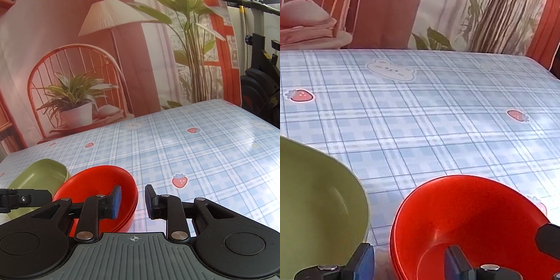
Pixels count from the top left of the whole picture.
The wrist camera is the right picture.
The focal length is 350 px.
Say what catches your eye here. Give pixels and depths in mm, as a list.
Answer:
- red bowls [475, 231]: 247 mm

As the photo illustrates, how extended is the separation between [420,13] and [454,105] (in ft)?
0.927

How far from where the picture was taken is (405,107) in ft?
1.324

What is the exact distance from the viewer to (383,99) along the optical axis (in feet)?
1.334

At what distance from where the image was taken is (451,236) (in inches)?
9.67

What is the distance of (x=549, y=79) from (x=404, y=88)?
297 mm

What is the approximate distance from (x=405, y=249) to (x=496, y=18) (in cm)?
60.2

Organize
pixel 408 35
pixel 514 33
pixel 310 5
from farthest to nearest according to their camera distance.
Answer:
1. pixel 514 33
2. pixel 408 35
3. pixel 310 5

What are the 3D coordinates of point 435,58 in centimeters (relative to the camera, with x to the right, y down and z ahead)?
(2.5, -12.6, 53.4)

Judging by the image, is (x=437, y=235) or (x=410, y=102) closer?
(x=437, y=235)

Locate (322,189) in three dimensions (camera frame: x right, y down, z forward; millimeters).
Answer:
(-69, 34, 241)

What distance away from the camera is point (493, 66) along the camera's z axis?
1.846ft

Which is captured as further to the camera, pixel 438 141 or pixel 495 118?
pixel 495 118

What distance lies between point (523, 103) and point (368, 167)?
0.274m

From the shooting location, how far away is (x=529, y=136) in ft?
1.390

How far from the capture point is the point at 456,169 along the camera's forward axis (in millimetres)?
342

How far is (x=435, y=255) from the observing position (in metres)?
0.236

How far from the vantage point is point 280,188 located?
9.45 inches
